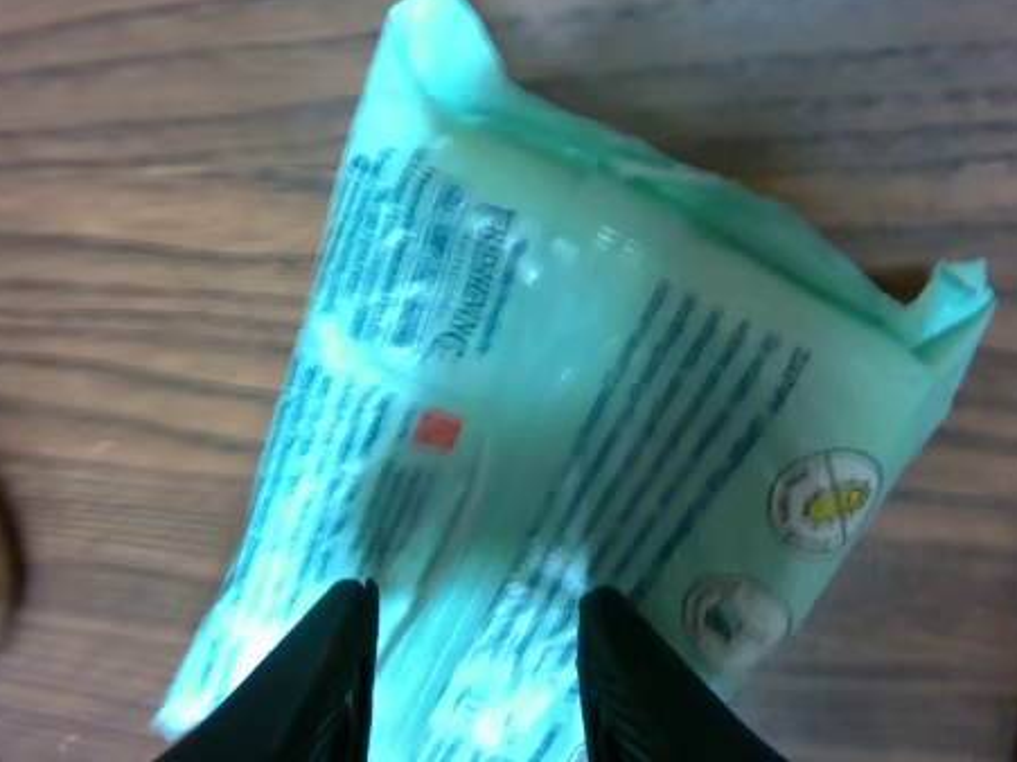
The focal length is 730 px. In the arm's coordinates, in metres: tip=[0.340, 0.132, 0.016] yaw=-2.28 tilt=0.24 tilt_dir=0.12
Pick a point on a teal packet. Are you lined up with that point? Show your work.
Teal packet: at (616, 397)
Spot straight below the gripper: (489, 593)
Offset right in the image ≈ 0.016 m
Offset up in the image ≈ 0.029 m
Image right, in the arm's axes = (cos(yaw), sin(yaw)) = (cos(-2.28), sin(-2.28)) = (-0.651, -0.759)
Image up, in the arm's axes = (-sin(yaw), cos(yaw)) = (0.759, -0.651)
Move = offset right * image right + offset up * image up = 0.016 * (-0.651, -0.759) + 0.029 * (0.759, -0.651) = (0.012, -0.031) m
Target = tip + move = (0.340, 0.132) + (0.012, -0.031) = (0.352, 0.101) m
Distance to move = sqrt(0.012^2 + (-0.031)^2) = 0.033 m
Lined up (within 0.02 m)? 0.033 >= 0.02, so no
